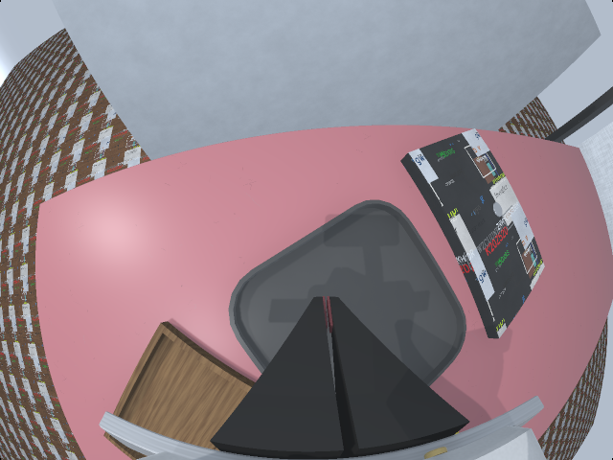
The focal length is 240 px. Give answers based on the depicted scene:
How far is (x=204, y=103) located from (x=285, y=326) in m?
0.548

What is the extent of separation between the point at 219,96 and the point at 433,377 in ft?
2.117

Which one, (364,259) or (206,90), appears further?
(206,90)

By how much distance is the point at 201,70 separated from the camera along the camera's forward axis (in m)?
0.392

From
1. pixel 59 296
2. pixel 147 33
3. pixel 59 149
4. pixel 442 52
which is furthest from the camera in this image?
pixel 59 149

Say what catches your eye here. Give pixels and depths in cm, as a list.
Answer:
- coin [497,209]: 22.7 cm
- book [474,224]: 21.6 cm
- tray [366,280]: 19.8 cm

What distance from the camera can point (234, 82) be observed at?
1.501ft

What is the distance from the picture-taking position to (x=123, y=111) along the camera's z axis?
39.8 cm

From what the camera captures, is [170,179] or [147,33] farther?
[147,33]

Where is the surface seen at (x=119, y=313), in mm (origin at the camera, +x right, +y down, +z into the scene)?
(-171, 76, 160)

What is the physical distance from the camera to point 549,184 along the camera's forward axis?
0.307m

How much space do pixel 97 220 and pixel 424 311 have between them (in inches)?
13.35

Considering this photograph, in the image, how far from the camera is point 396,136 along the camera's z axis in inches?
9.91

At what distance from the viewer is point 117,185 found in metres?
0.190

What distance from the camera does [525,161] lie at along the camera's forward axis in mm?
302

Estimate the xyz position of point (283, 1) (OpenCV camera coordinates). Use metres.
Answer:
(-0.041, -0.412, 0.286)

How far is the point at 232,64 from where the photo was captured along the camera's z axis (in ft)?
1.330

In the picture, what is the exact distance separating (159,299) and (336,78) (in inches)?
23.62
